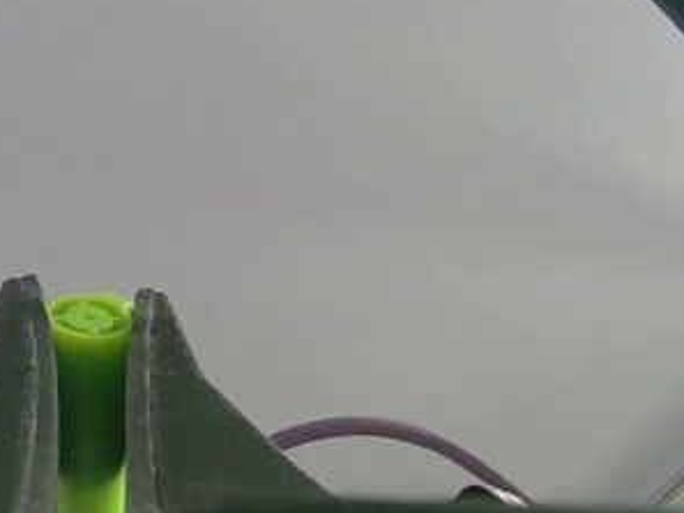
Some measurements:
the camera and the spot at pixel <549, 348> less than 69 in apart? True or false?
true
What's the depth of the spot at pixel <162, 364> in this frame in inches? No need to be exact. Leave out the unit.
4
How far does the camera sit from the spot at pixel <318, 438> in inches? No need to be exact. Leave out the unit.
32
What depth would a depth sensor at the camera report for the spot at pixel <450, 297> in inches? No need to be exact. Leave out the unit.
33
Who's farther from the camera here, the spot at pixel <146, 484> or the spot at pixel <408, 235>?
spot at pixel <408, 235>
In this picture, how far from the camera is the spot at pixel <157, 263> in inches? No need to be exact. Leave out the unit.
31
